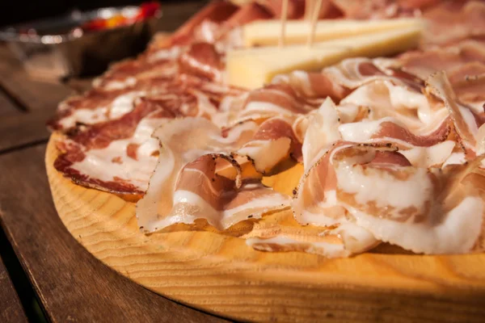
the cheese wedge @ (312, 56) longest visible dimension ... 4.7 in
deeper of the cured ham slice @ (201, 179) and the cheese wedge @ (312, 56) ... the cheese wedge
